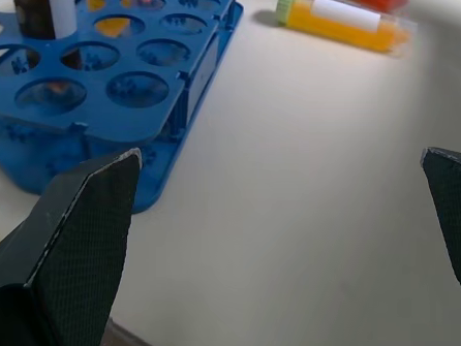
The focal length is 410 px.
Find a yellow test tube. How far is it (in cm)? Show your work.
Location: (308, 11)
Edge pixels: (278, 1), (403, 42)
Apparent size = √((403 − 278)² + (42 − 1)²) = 132 px
Physical size ≈ 11.1 cm
Distance = focal length × physical size ÷ apparent size = 410 × 11.1 ÷ 132 = 34.5 cm
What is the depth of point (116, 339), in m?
0.142
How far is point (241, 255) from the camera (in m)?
0.175
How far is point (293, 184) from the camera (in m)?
0.212
